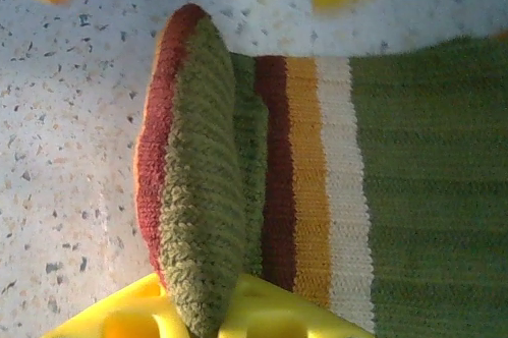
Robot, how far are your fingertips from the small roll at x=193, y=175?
Roughly 32 mm.
